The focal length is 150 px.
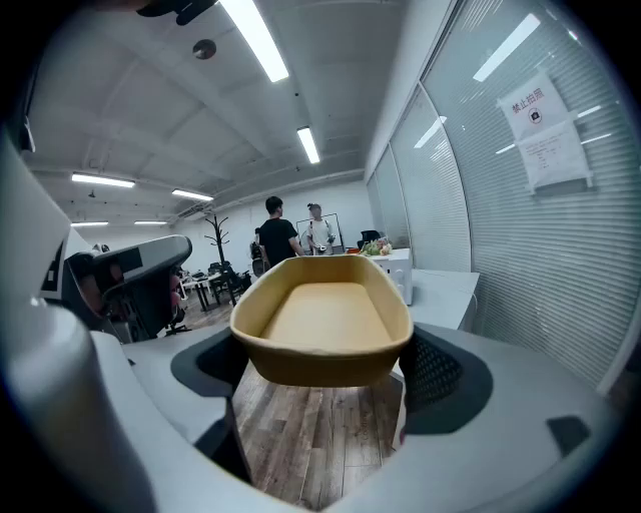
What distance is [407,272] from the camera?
0.77 m

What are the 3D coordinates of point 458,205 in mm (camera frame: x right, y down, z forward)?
(1215, -422, 1041)

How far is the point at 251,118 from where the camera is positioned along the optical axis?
2.49m

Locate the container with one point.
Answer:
(326, 322)

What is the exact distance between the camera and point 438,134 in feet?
3.15

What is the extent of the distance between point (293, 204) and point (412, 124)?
4261mm

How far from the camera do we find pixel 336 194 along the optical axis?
4793 millimetres

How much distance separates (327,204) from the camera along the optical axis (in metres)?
4.88

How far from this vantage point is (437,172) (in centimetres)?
119.7

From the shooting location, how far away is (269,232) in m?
2.06

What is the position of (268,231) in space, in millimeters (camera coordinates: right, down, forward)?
(-742, -303, 2064)

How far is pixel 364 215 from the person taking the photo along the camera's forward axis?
4.75 m
